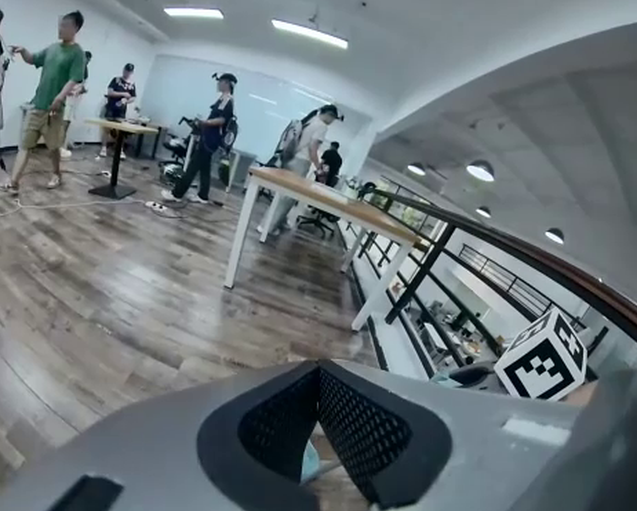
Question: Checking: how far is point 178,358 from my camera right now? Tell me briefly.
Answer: About 0.74 metres from the camera.

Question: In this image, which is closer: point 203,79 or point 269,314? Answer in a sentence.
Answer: Point 269,314 is in front.

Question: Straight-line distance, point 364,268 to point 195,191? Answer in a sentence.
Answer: It comes to 2.64 metres.

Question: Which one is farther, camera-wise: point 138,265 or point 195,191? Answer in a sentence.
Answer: The farther one is point 195,191.

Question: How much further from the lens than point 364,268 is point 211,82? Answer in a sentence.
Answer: The gap is 1.13 metres.

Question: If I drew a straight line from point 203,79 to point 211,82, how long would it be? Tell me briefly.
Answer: About 0.23 metres.

